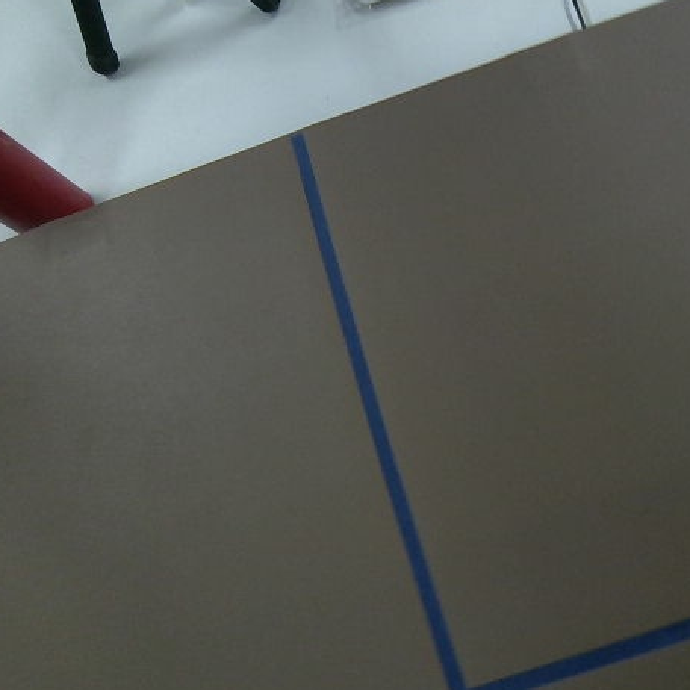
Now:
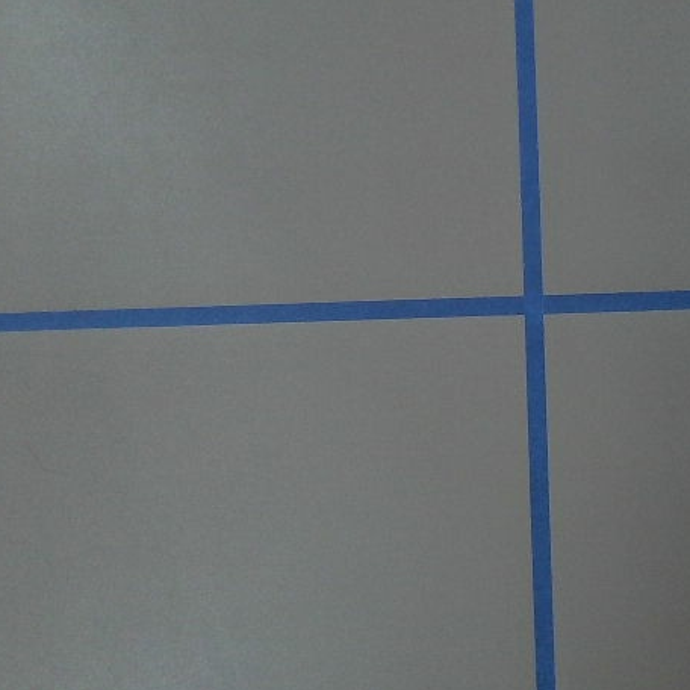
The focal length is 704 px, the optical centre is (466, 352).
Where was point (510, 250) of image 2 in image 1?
[424, 658]
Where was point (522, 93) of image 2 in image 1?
[399, 511]
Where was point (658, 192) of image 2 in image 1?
[538, 566]
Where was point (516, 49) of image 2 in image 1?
[385, 475]
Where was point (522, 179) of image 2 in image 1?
[418, 588]
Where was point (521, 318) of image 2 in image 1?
out of view
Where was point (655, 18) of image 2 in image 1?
[491, 416]
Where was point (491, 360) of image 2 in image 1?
out of view
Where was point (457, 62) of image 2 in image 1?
[340, 501]
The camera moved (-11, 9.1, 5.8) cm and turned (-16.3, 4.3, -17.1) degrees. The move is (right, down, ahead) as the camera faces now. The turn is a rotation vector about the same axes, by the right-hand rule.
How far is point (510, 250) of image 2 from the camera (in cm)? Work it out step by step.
Match in image 1: (424, 658)
Lens distortion: small
Without the rotation = (424, 658) rotated by (16.3, -4.3, 17.1) degrees = (322, 414)
Disparity in x = 322 - 510 = -188 px
Pixels from centre = 322 - 466 = -144 px
Depth = (focal length * move right - pixels from centre * move ahead) / disparity = (704 * (-11) - (-144) * 5.8) / (-188) = (-7744 - (-835.2)) / (-188) = -6908.8 / (-188) = 36.7 cm
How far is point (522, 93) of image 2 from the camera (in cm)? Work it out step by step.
Match in image 1: (399, 511)
Lens distortion: small
Without the rotation = (399, 511) rotated by (16.3, -4.3, 17.1) degrees = (333, 277)
Disparity in x = 333 - 522 = -189 px
Pixels from centre = 333 - 466 = -133 px
Depth = (focal length * move right - pixels from centre * move ahead) / disparity = (704 * (-11) - (-133) * 5.8) / (-189) = (-7744 - (-771.4)) / (-189) = -6972.6 / (-189) = 36.9 cm
